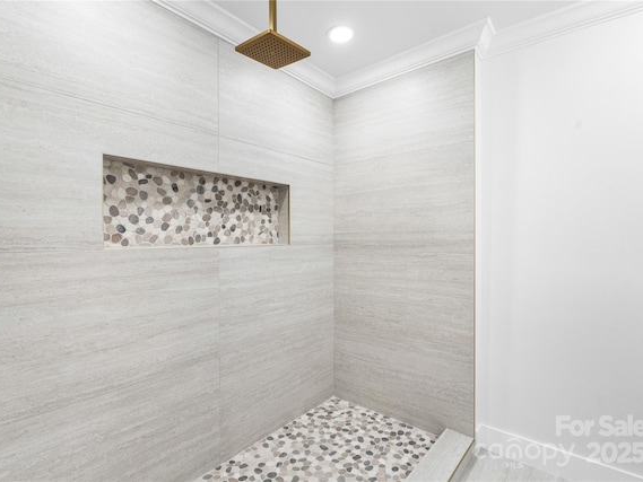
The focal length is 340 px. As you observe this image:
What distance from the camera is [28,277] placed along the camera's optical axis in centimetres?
111

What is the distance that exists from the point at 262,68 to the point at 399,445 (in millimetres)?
2252

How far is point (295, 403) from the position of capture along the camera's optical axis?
85.2 inches

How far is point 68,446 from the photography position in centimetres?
121

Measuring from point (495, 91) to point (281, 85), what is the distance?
4.03ft

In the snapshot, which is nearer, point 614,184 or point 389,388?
point 614,184

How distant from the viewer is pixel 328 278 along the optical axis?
2.43 metres

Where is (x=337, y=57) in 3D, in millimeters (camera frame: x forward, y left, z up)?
(2121, -95, 1136)

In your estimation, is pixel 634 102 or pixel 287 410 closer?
pixel 634 102

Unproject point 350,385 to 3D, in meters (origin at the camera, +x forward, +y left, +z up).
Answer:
(2.42, -0.20, -1.01)

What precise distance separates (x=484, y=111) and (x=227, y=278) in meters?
1.71

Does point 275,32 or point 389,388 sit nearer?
point 275,32

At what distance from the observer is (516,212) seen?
6.27 ft

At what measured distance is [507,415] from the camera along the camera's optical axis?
1.96 m

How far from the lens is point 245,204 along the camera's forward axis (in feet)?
6.52

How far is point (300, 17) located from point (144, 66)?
826mm

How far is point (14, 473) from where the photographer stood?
1094mm

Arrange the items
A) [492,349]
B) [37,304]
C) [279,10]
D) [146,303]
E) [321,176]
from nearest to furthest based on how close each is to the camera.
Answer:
[37,304], [146,303], [279,10], [492,349], [321,176]

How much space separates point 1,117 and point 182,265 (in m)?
0.80

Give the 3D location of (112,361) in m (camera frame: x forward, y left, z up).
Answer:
(1.32, 0.82, -0.47)

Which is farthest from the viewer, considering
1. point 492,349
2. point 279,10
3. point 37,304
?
point 492,349

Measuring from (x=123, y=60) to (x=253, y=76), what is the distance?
2.32 feet

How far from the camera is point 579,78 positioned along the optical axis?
5.73 ft
